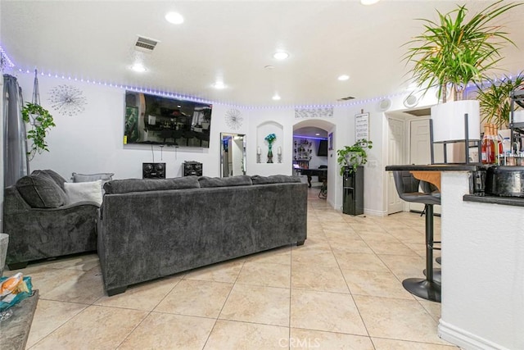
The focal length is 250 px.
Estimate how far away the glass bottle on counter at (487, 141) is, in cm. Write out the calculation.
Edge pixels: (488, 123), (488, 163)
True size: about 29.2 cm
Size in the image = 163 - 123 = 40 px
Distance = focal length * true size / size in the image = 250 * 29.2 / 40 = 182.5 cm
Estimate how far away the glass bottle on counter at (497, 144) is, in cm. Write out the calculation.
Edge pixels: (495, 125), (497, 163)
True size: about 26.5 cm
Size in the image = sqrt((497 - 495)^2 + (163 - 125)^2) = 38 px
Distance = focal length * true size / size in the image = 250 * 26.5 / 38 = 174.3 cm
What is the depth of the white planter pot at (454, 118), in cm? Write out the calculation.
Edge pixels: (430, 118), (480, 118)
True size: about 29.3 cm
Size in the image = 480 - 430 = 50 px
Distance = focal length * true size / size in the image = 250 * 29.3 / 50 = 146.5 cm
